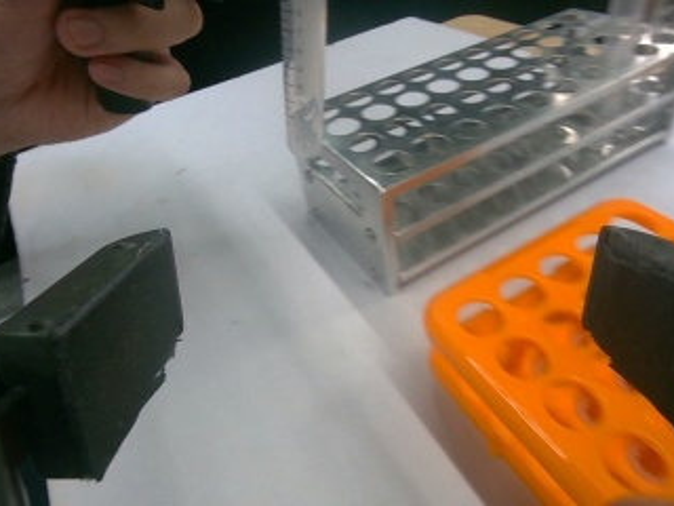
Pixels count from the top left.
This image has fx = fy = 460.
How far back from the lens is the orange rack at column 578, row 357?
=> ~16.0 cm
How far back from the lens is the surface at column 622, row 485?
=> ~12.9 cm
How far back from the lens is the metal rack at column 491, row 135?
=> ~22.6 cm
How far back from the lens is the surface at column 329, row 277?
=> ~27.3 cm
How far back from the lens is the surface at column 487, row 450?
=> ~18.9 cm
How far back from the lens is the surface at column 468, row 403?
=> ~18.0 cm
